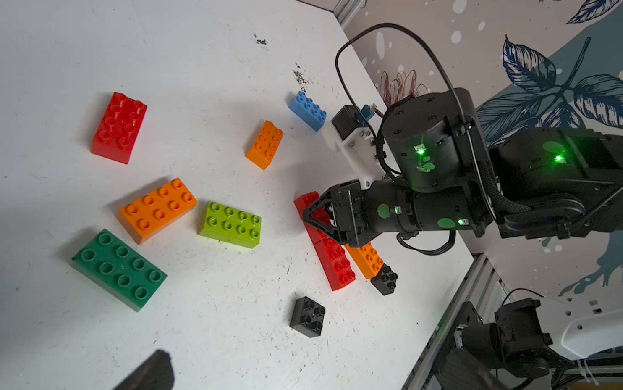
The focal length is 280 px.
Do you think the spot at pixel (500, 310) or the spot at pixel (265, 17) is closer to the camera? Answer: The spot at pixel (500, 310) is closer to the camera.
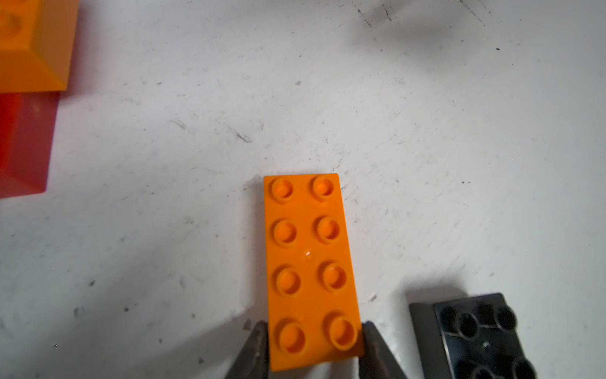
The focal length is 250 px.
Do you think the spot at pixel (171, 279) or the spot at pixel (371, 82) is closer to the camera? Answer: The spot at pixel (171, 279) is closer to the camera.
